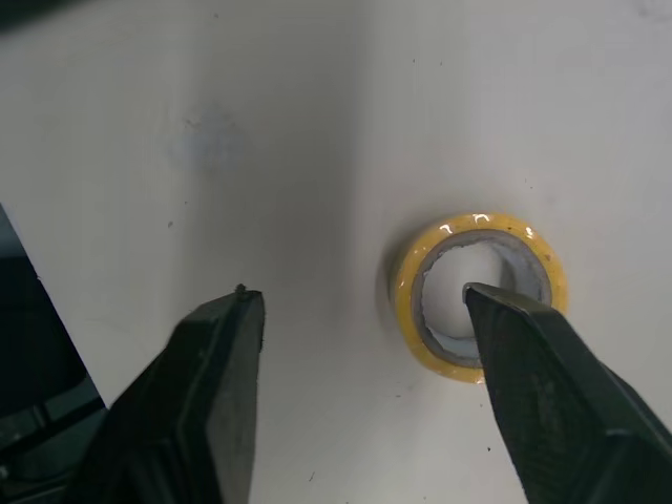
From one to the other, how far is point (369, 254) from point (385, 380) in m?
0.04

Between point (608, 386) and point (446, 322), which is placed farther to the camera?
point (446, 322)

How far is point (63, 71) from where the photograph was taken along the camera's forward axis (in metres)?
0.12

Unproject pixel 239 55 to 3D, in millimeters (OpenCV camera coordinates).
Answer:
(-29, -58, 121)

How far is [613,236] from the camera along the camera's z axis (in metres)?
0.12

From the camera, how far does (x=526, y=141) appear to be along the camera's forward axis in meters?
0.12

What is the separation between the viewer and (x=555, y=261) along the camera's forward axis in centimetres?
10.9

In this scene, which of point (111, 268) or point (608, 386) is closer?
point (608, 386)

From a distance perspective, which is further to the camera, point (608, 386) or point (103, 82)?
point (103, 82)

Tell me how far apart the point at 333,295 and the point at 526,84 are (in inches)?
3.31

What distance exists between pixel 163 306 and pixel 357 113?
0.08 m

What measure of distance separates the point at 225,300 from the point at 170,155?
5.5 cm

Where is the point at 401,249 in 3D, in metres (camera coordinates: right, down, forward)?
(0.019, -0.001, 0.123)

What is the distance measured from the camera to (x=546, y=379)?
2.57 inches

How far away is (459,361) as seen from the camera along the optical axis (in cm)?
11.1

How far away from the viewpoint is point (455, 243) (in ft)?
0.36

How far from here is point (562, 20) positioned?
0.383 feet

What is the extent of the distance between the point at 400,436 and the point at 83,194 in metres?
0.12

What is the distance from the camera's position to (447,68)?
119mm

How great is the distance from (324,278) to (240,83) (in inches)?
2.49

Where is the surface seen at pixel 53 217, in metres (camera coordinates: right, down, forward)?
(-0.089, -0.010, 0.127)
